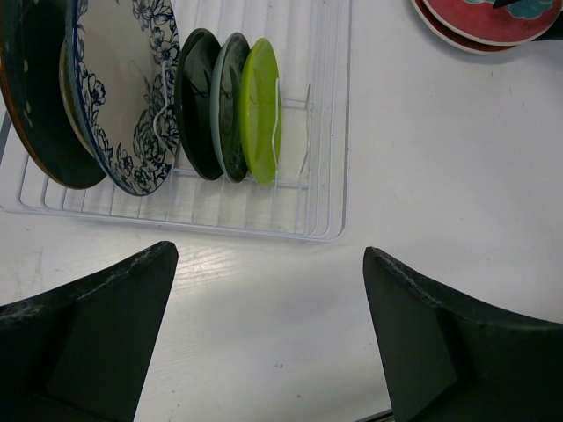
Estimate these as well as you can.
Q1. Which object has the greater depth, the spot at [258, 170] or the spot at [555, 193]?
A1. The spot at [555, 193].

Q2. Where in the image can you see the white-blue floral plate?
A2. [123, 79]

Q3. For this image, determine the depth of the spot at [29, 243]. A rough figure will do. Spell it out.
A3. Three hundred seventy-eight millimetres.

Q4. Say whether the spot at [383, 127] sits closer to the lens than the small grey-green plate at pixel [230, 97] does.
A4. No.

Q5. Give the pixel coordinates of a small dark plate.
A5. [197, 101]

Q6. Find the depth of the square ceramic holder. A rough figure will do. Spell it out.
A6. No square ceramic holder in view.

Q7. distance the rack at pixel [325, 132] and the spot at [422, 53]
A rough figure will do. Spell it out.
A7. Two hundred seven millimetres.

